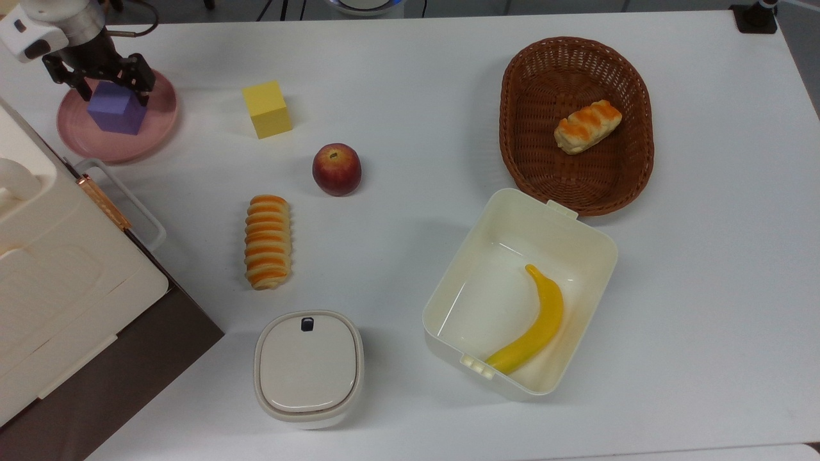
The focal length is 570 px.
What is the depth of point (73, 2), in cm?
72.3
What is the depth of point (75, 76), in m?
0.866
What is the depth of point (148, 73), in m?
0.886
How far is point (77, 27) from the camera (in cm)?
74.9
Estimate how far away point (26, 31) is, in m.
0.733
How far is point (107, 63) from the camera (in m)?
0.846
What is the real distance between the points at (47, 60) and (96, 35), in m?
0.111
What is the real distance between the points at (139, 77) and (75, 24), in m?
0.133
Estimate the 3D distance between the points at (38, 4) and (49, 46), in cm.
6.2
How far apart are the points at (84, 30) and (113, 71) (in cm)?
10.6
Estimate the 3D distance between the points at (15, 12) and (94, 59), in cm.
10.3
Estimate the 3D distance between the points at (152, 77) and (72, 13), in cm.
17.5
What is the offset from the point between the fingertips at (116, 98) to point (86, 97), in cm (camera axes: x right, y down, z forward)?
-4.2, 0.1, -1.3
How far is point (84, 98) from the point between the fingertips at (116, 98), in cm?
4.7
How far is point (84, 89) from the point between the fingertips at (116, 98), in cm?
4.7
